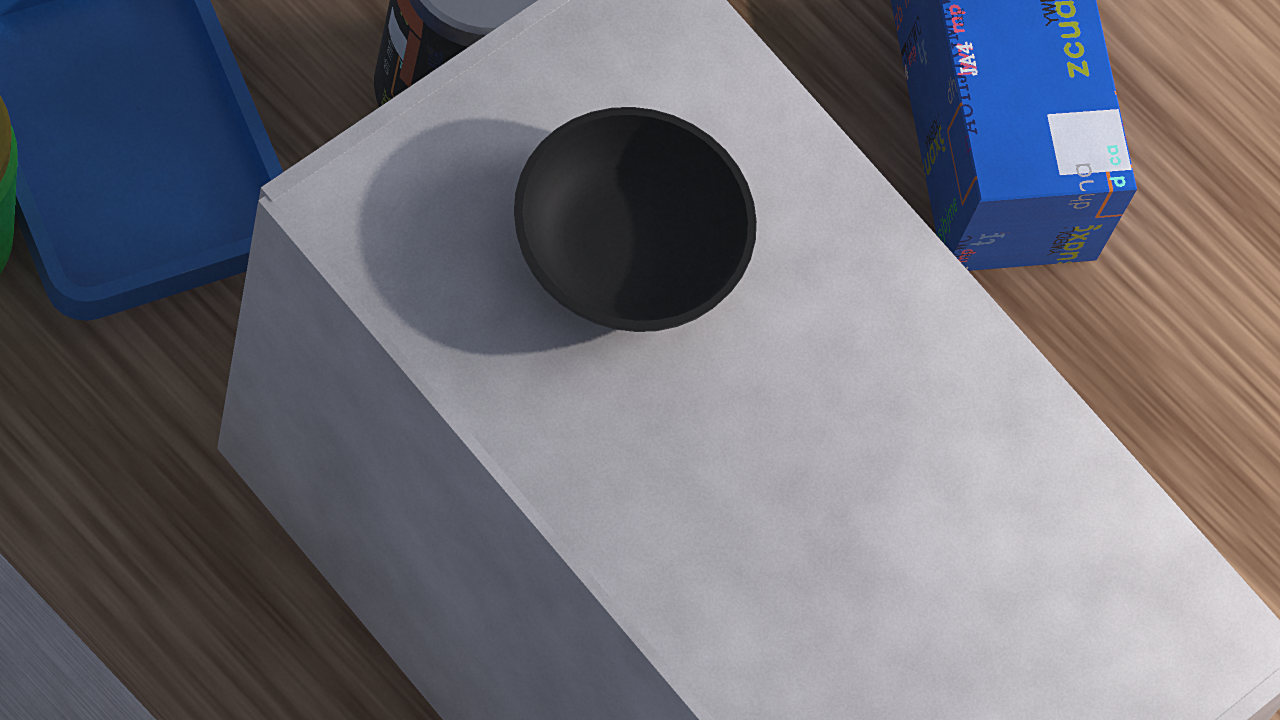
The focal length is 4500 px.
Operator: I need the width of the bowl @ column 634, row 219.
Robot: 0.08 m.
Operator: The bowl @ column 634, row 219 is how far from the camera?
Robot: 1.53 m.
